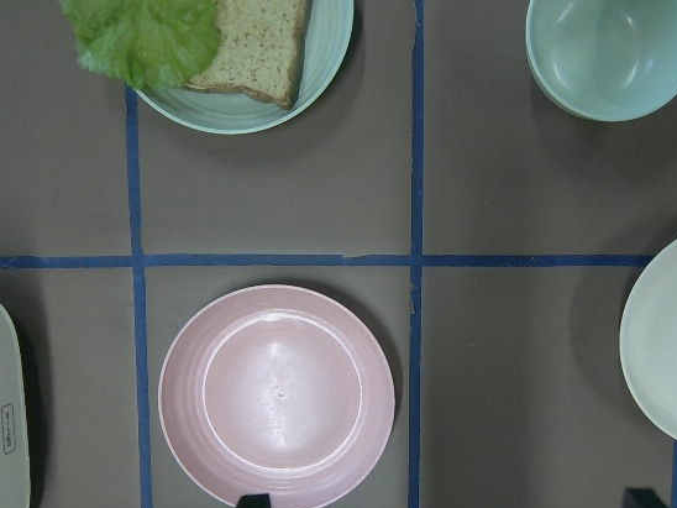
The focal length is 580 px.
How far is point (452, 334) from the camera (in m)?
0.52
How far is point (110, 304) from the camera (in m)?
0.51
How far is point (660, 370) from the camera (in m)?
0.51
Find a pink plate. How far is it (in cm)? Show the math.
Location: (278, 398)
Edge pixels: (159, 400), (393, 400)
Size in the image = 393 - 159 = 234 px
Real size ≈ 20.6 cm
Depth = focal length × real size / size in the image = 580 × 20.6 / 234 = 51.1 cm
